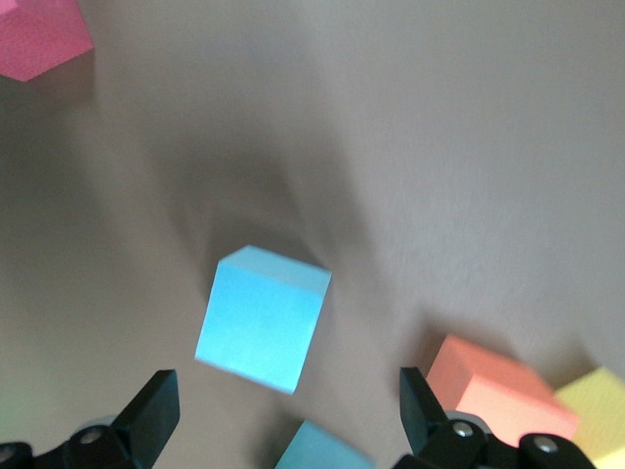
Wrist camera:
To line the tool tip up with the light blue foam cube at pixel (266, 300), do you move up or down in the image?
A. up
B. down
A.
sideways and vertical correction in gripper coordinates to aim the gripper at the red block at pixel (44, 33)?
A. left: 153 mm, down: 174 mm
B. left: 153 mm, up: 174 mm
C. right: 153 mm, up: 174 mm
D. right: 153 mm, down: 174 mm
B.
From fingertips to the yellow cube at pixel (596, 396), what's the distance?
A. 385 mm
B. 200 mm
B.
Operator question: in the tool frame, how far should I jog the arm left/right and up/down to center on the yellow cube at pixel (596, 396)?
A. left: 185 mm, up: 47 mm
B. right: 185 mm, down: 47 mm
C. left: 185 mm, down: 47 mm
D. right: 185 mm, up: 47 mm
B.
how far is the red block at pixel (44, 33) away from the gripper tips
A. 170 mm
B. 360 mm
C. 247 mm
C.
